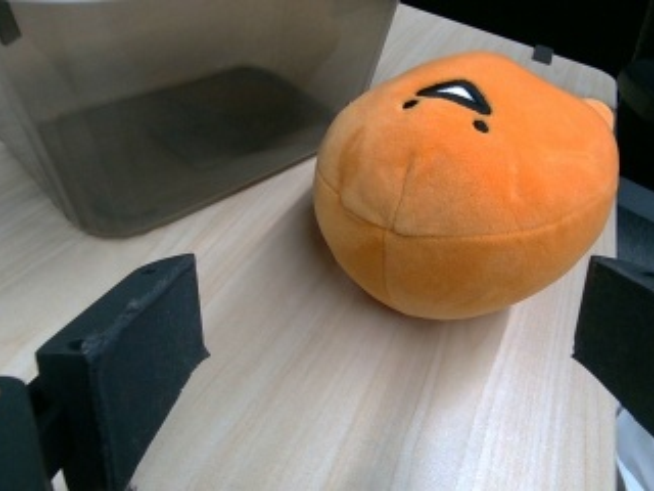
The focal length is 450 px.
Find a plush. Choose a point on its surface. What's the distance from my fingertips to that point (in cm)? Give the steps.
Where the fingertips would meet: at (387, 274), depth ≈ 11.4 cm
Plush: at (466, 185), depth ≈ 14.6 cm
Ahead = object depth - fingertip depth = 14.6 - 11.4 = 3.2 cm
Right of the fingertips ≈ 2.9 cm
Down from the fingertips ≈ -2.7 cm
Straight-line distance = √(ahead² + right² + down²) = √(3.2² + 2.9² + (-2.7)²) = 5.1 cm
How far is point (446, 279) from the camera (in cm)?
15.7
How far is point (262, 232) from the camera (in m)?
0.241
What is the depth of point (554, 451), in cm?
18.2
